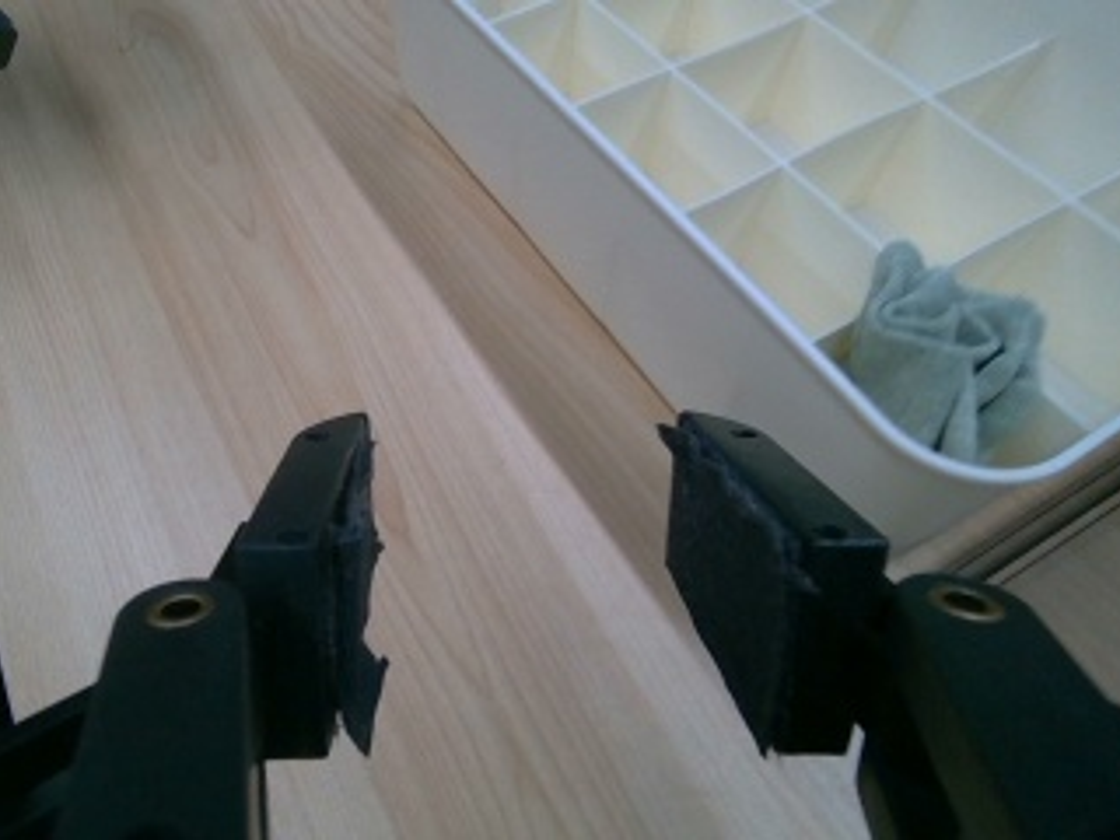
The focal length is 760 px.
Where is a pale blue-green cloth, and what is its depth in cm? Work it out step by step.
Location: (946, 341)
Opposite edges: (861, 316), (1034, 400)
Size in pixels = sqrt((1034 - 861)^2 + (400 - 316)^2) = 192 px
Actual size: about 5.2 cm
Distance = focal length * actual size / size in pixels = 760 * 5.2 / 192 = 20.6 cm
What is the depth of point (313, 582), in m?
0.07
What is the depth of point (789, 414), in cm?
19.2
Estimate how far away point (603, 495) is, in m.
0.24
